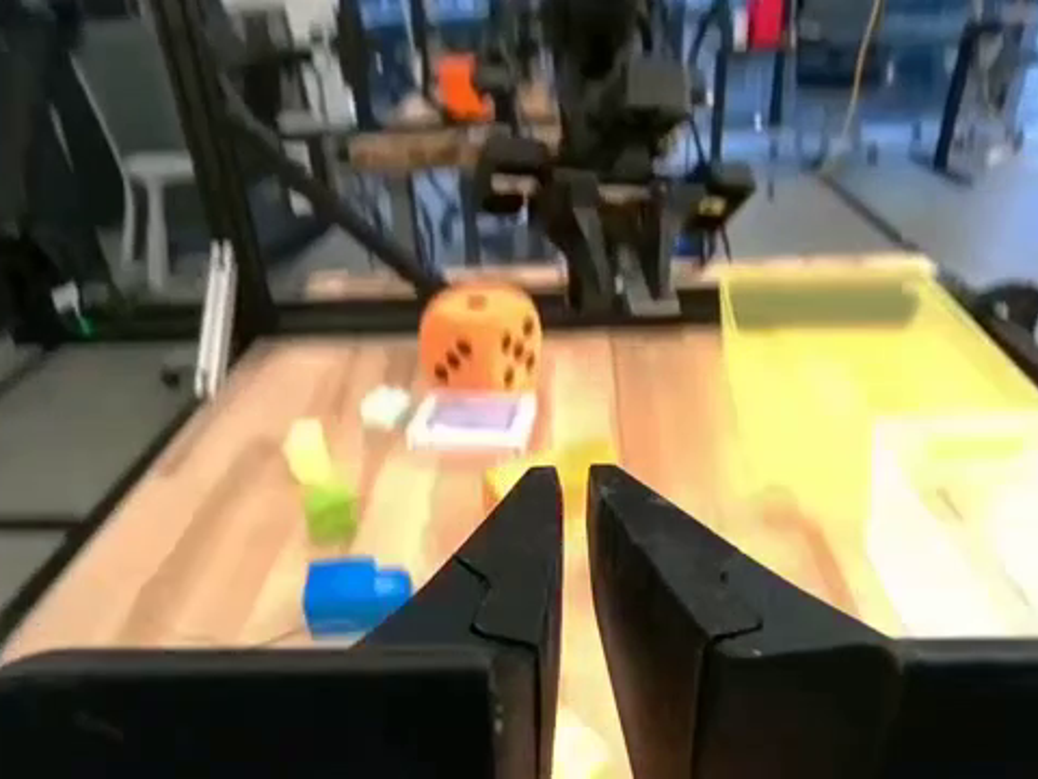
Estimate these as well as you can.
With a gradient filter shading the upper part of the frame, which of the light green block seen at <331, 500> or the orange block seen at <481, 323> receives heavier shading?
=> the orange block
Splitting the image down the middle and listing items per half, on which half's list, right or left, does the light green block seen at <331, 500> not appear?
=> right
